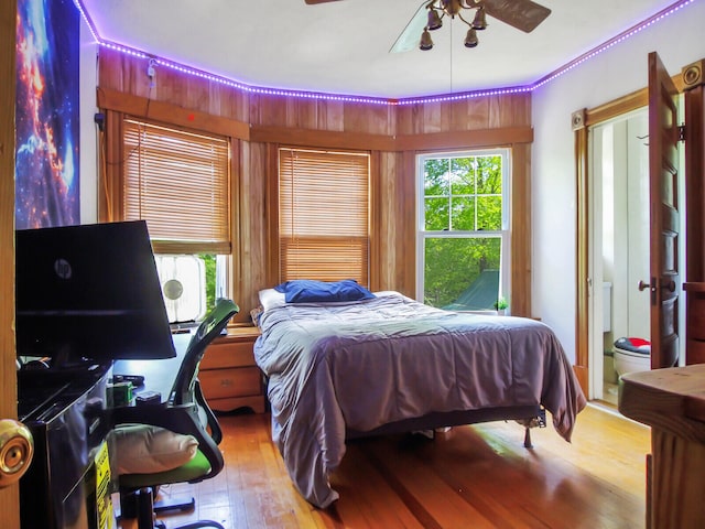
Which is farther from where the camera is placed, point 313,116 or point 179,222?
point 313,116

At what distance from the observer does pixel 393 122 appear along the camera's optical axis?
4.16 m

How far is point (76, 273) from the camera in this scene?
104 centimetres

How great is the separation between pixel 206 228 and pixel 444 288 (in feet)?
7.30

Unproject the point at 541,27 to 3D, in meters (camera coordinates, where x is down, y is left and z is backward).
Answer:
(-1.58, -1.26, -2.89)

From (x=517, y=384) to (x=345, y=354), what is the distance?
92cm

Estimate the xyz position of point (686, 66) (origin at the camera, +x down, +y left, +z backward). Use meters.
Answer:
(-1.17, -1.98, -2.58)

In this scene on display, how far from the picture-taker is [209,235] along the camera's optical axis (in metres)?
3.53

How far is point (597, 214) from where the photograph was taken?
3.41 m

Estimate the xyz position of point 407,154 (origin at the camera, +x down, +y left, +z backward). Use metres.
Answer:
(-1.04, -0.52, -4.12)

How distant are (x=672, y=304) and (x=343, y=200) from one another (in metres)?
2.63

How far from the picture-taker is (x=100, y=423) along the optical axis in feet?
3.10

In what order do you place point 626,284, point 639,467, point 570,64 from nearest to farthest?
point 639,467, point 570,64, point 626,284

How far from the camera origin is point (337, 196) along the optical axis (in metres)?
4.05

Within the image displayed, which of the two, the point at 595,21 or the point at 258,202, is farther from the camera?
the point at 258,202

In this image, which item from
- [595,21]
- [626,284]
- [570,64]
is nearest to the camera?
[595,21]

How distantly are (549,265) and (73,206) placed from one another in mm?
3548

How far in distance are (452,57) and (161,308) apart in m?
3.07

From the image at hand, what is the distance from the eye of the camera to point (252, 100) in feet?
12.5

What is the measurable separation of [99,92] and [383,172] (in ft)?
7.72

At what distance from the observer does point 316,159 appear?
3.99 metres

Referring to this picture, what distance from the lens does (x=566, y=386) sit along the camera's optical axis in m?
2.29

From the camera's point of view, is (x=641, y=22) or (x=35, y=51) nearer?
(x=35, y=51)
